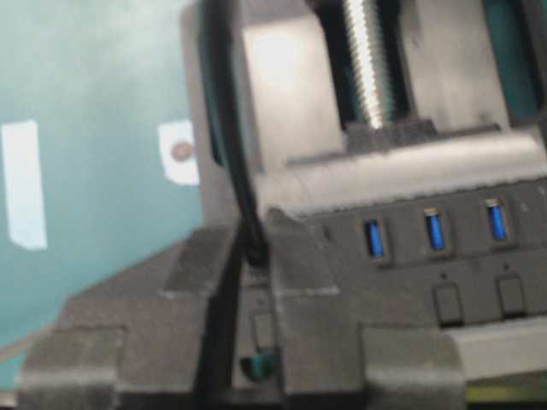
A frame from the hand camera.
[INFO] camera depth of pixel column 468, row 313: 0.184 meters
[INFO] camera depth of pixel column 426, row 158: 0.193 meters
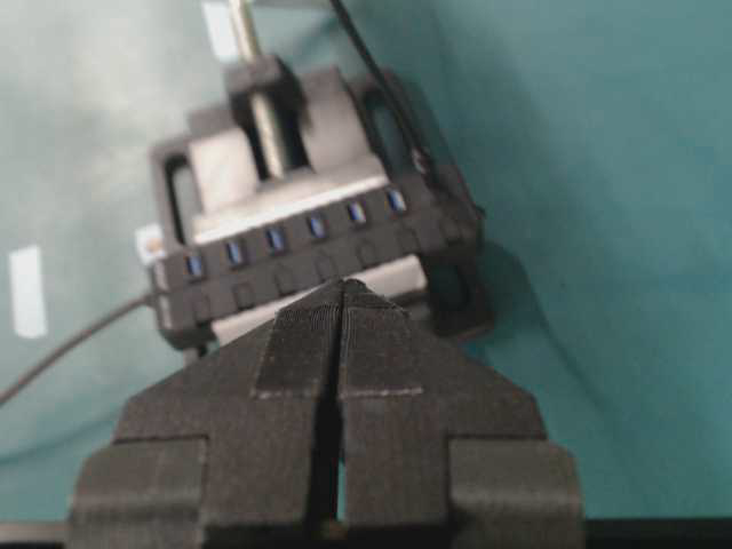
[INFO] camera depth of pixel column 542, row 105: 0.439 meters
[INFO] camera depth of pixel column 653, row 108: 0.426 meters
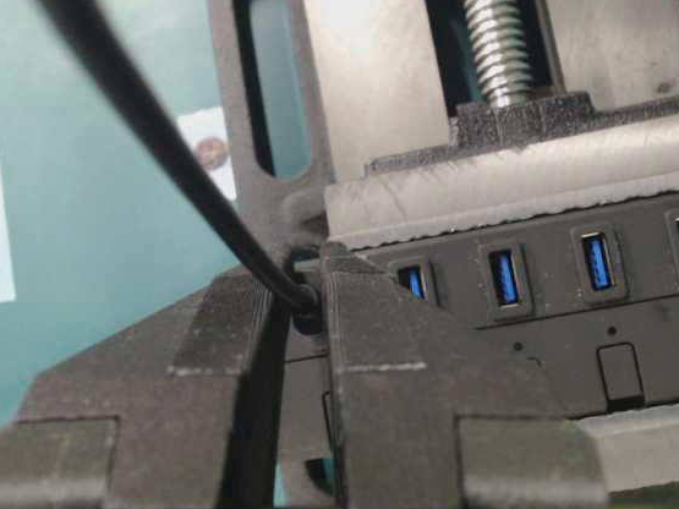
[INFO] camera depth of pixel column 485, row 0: 0.200 meters
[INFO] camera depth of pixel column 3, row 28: 0.264 meters
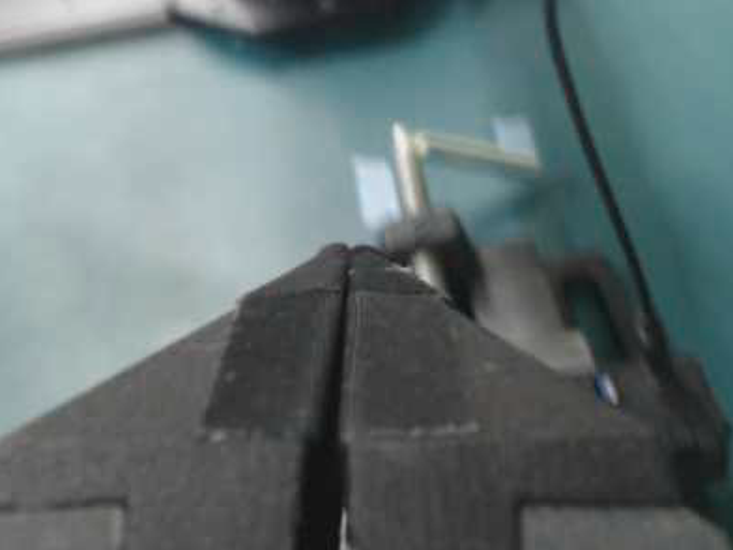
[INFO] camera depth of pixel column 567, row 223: 0.575 meters
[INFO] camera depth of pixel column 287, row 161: 0.649 meters
